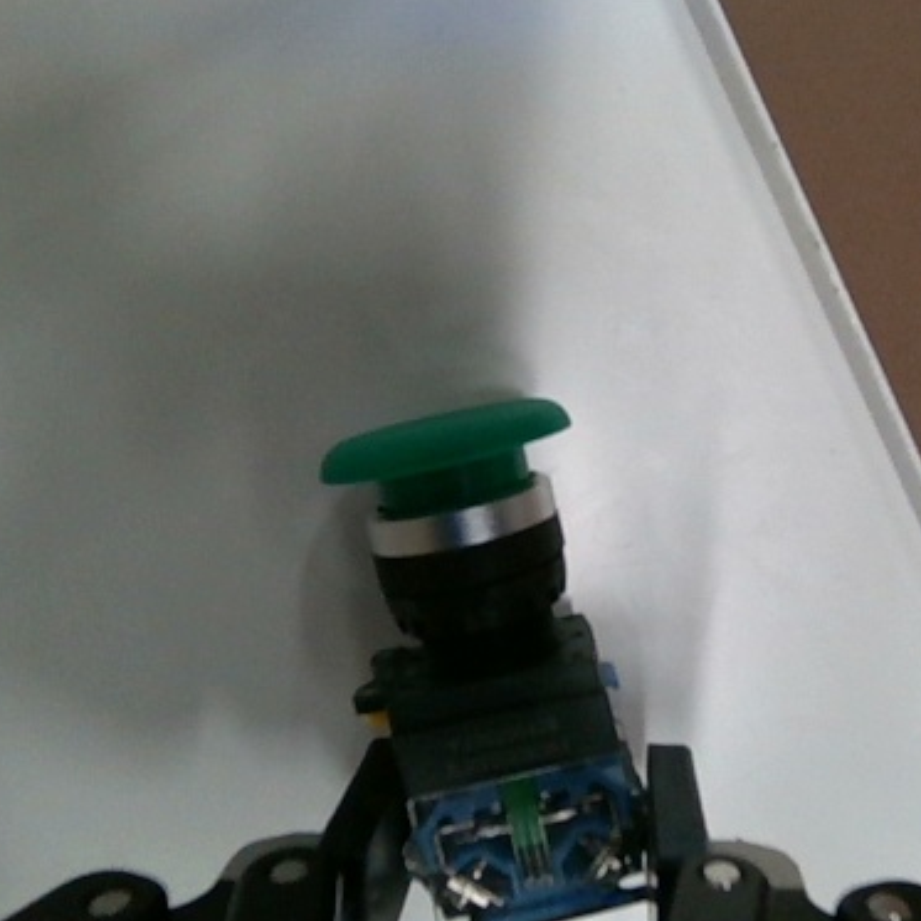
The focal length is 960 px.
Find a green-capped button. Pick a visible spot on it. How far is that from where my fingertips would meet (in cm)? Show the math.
Where the fingertips would meet: pixel (535, 801), depth ≈ 16.4 cm
Green-capped button: pixel (458, 460), depth ≈ 14.5 cm
Forward = object depth - fingertip depth = 14.5 - 16.4 = -1.9 cm
Right of the fingertips ≈ -1.1 cm
Down from the fingertips ≈ -5.9 cm
Distance = √(forward² + right² + down²) = √((-1.9)² + (-1.1)² + (-5.9)²) = 6.3 cm
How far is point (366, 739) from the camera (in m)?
0.177
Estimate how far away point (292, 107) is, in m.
0.173
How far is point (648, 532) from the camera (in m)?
0.187
